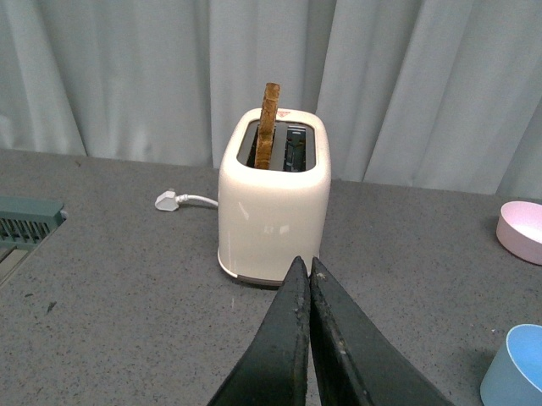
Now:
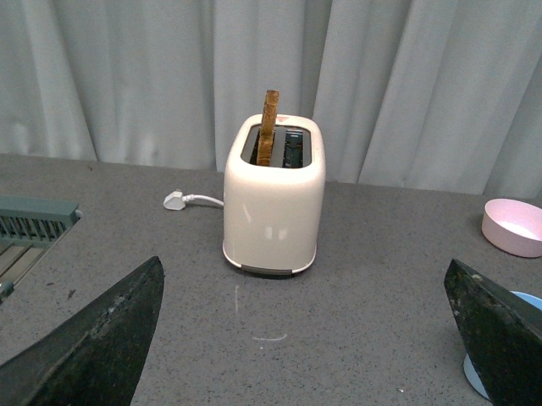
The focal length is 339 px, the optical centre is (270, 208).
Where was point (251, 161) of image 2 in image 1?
[248, 162]
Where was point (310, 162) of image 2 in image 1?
[314, 164]
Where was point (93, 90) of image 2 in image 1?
[80, 81]
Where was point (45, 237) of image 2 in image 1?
[29, 238]
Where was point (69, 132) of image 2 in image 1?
[56, 125]
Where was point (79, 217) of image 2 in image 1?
[64, 218]
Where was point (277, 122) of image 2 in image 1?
[277, 117]
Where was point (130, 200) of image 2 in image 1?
[120, 200]
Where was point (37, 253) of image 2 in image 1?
[20, 256]
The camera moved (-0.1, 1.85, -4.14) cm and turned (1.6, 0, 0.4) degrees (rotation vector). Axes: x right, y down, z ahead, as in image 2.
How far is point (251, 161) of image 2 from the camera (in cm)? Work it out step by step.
In image 1: (248, 162)
Lens distortion: small
With the camera's turn undone = (248, 162) rotated by (-1.6, 0, -0.4) degrees = (248, 172)
Parallax in y = 172 - 161 = 11 px
Pixels from centre = 172 - 208 = -36 px
Depth = (focal length × move down - pixels from centre × move ahead) / parallax = (339 × 1.85 - (-36) × (-4.14)) / 11 = (627.15 - 149.04) / 11 = 478.11 / 11 = 43.5 cm
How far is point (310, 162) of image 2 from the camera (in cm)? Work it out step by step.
In image 1: (314, 164)
Lens distortion: small
With the camera's turn undone = (314, 164) rotated by (-1.6, 0, -0.4) degrees = (314, 173)
Parallax in y = 173 - 162 = 11 px
Pixels from centre = 173 - 208 = -35 px
Depth = (focal length × move down - pixels from centre × move ahead) / parallax = (339 × 1.85 - (-35) × (-4.14)) / 11 = (627.15 - 144.9) / 11 = 482.25 / 11 = 43.8 cm
